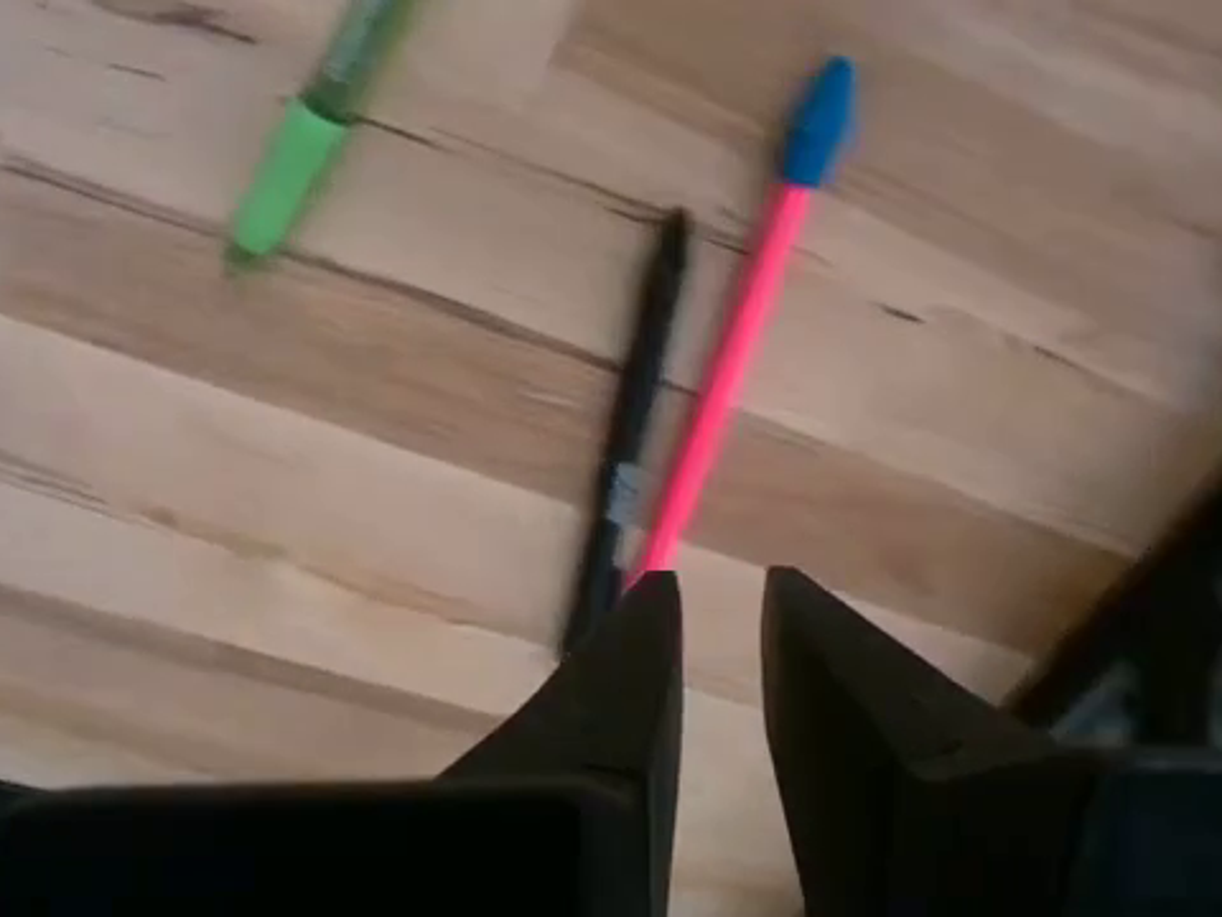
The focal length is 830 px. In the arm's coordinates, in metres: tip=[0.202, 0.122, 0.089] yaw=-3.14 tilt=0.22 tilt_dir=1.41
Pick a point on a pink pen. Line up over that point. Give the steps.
Pink pen: at (737, 345)
Going straight down, the gripper lands at: (697, 296)
Error right in the picture ≈ 0.010 m
Error up in the picture ≈ -0.010 m
Picture right, in the arm's axes = (cos(yaw), sin(yaw)) = (cos(-3.14), sin(-3.14)) = (-1.000, -0.002)
Picture up, in the arm's axes = (-sin(yaw), cos(yaw)) = (0.002, -1.000)
Move = error right × picture right + error up × picture up = 0.010 × (-1.000, -0.002) + (-0.010) × (0.002, -1.000) = (-0.010, 0.010) m
Goal = tip + move = (0.202, 0.122) + (-0.010, 0.010) = (0.192, 0.132) m
Distance to move = √((-0.010)² + 0.010²) = 0.014 m
Lined up already (within 0.02 m)? 0.014 < 0.02, so yes
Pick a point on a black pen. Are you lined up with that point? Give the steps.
Black pen: at (635, 419)
Going straight down, the gripper lands at: (697, 296)
Error right in the picture ≈ -0.014 m
Error up in the picture ≈ -0.031 m
Picture right, in the arm's axes = (cos(yaw), sin(yaw)) = (cos(-3.14), sin(-3.14)) = (-1.000, -0.002)
Picture up, in the arm's axes = (-sin(yaw), cos(yaw)) = (0.002, -1.000)
Move = error right × picture right + error up × picture up = -0.014 × (-1.000, -0.002) + (-0.031) × (0.002, -1.000) = (0.014, 0.031) m
Goal = tip + move = (0.202, 0.122) + (0.014, 0.031) = (0.216, 0.153) m
Distance to move = √(0.014² + 0.031²) = 0.034 m
Lined up (within 0.02 m)? 0.034 ≥ 0.02, so no
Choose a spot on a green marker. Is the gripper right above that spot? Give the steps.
Green marker: at (304, 141)
Going straight down, the gripper lands at: (697, 296)
Error right in the picture ≈ -0.083 m
Error up in the picture ≈ 0.037 m
Picture right, in the arm's axes = (cos(yaw), sin(yaw)) = (cos(-3.14), sin(-3.14)) = (-1.000, -0.002)
Picture up, in the arm's axes = (-sin(yaw), cos(yaw)) = (0.002, -1.000)
Move = error right × picture right + error up × picture up = -0.083 × (-1.000, -0.002) + 0.037 × (0.002, -1.000) = (0.083, -0.037) m
Goal = tip + move = (0.202, 0.122) + (0.083, -0.037) = (0.285, 0.085) m
Distance to move = √(0.083² + (-0.037)²) = 0.091 m
Lined up (within 0.02 m)? 0.091 ≥ 0.02, so no
